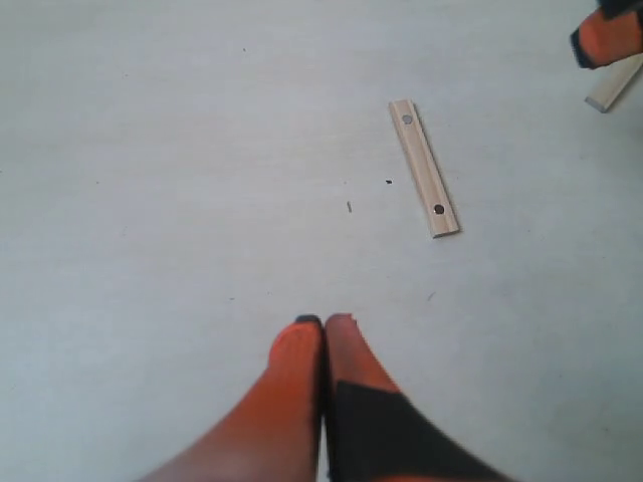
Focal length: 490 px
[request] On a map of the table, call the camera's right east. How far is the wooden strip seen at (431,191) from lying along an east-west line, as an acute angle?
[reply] 77°
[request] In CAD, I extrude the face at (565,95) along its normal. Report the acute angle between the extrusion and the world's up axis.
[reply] 0°
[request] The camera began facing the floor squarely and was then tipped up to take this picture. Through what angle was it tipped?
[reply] 20°
